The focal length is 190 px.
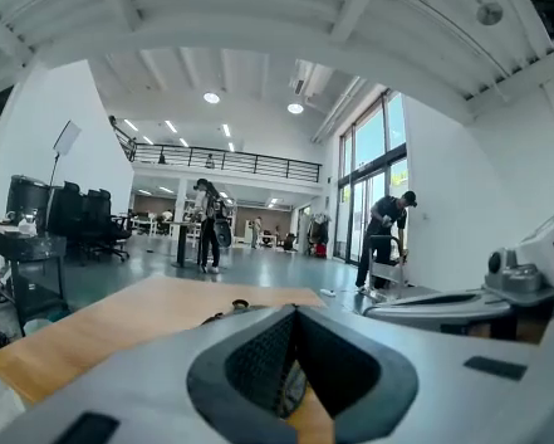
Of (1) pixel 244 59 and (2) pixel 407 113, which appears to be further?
(1) pixel 244 59

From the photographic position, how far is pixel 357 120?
5.011 metres

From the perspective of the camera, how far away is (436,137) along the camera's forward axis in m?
2.116

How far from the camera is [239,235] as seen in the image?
22.618ft

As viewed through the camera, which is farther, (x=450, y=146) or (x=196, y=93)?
(x=196, y=93)

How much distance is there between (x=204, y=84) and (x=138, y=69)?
2306 mm

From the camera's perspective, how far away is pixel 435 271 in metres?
2.093

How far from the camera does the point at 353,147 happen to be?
5.215 metres

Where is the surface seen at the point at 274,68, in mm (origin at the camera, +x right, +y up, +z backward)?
(-150, 4400, -4497)

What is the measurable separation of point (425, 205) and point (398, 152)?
4.975 feet

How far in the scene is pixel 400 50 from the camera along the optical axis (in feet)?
3.864

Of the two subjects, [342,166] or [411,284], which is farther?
[342,166]

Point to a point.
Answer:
[293,313]

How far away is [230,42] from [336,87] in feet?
16.088

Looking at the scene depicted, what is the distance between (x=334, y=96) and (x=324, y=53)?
496.0cm

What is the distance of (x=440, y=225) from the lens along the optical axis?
208.4 cm

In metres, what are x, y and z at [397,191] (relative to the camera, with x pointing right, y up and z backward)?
(2.448, 0.599, -3.374)

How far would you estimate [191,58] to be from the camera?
13.877 feet
